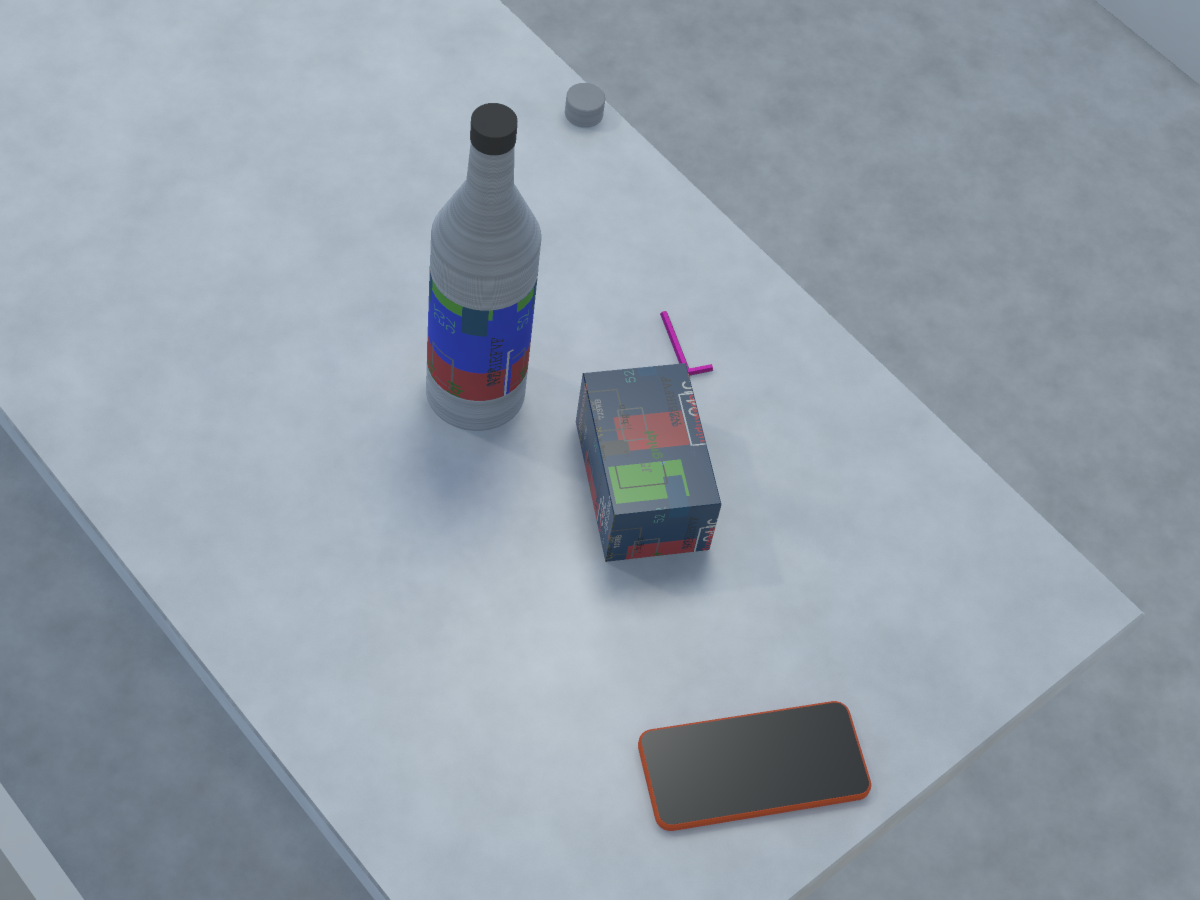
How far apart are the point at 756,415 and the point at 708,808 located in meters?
0.33

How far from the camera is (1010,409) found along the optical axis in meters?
2.54

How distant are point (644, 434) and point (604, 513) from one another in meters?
0.06

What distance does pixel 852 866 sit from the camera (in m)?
2.18

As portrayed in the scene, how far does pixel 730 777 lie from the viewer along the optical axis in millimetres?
1371

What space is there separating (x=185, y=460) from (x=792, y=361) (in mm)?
473

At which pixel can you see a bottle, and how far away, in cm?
(482,284), 136.8 cm

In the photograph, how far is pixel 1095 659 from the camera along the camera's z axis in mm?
1477

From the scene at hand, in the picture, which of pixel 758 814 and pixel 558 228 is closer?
pixel 758 814

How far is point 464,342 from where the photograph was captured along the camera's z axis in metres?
1.43

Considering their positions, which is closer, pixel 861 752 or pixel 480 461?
pixel 861 752

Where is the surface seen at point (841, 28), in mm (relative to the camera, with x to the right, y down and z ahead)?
(346, -604, 2886)

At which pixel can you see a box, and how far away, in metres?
(647,462), 1.438 metres

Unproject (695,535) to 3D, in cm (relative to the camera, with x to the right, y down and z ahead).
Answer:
(6.9, 6.2, 145.6)

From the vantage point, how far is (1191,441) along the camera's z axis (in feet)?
8.33

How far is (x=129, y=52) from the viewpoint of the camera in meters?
1.70

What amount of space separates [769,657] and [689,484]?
0.446 ft

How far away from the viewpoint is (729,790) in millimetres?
1366

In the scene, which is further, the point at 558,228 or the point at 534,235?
the point at 558,228
